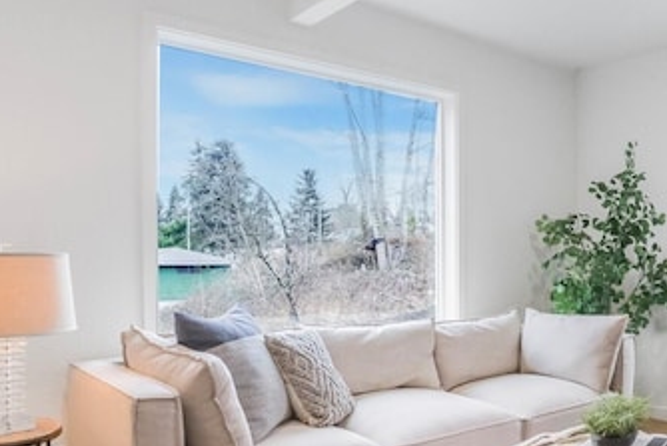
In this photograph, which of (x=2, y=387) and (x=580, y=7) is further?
(x=580, y=7)

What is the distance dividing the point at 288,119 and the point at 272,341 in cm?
145

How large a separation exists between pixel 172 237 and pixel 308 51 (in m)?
1.27

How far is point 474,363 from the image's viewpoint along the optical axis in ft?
11.9

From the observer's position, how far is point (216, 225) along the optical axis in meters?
3.54

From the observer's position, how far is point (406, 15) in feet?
13.6

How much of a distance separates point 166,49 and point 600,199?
119 inches

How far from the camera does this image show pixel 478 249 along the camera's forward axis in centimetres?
443

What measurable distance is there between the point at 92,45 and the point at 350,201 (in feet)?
5.17

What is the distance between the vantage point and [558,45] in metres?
4.49

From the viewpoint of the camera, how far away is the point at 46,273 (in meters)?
2.26

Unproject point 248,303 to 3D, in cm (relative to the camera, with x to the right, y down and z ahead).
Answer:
(-44, 44, 359)

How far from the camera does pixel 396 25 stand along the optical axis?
163 inches

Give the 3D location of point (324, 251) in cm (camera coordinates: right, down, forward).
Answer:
(-4, 17, 388)

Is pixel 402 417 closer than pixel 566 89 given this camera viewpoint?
Yes

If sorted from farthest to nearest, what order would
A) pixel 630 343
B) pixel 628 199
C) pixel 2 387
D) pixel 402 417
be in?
pixel 628 199, pixel 630 343, pixel 402 417, pixel 2 387

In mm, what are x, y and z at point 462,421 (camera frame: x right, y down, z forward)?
(581, 891, 2825)

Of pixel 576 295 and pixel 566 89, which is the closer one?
pixel 576 295

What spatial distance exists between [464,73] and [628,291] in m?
1.95

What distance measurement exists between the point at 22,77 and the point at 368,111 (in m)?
1.88

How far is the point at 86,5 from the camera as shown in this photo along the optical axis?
3.18 m

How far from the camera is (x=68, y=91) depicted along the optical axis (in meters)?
3.11

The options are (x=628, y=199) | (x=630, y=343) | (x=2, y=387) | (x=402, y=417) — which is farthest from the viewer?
(x=628, y=199)
